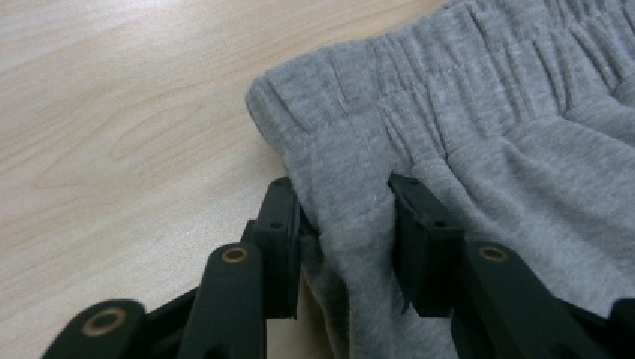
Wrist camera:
Give the depth of the surface at 381,135 relative to the camera. Answer in a sentence.
The surface at 381,135 sits about 4.1 in away.
In terms of depth, which comes first from the camera: the surface at 101,91 or the surface at 286,311? Answer in a sentence.
That's the surface at 286,311.
is the surface at 417,135 nearer to camera compared to the surface at 363,265
Reply YES or NO.
NO
Please report the distance between the lens and the surface at 125,142. Tell me briefly.
About 4.7 in.
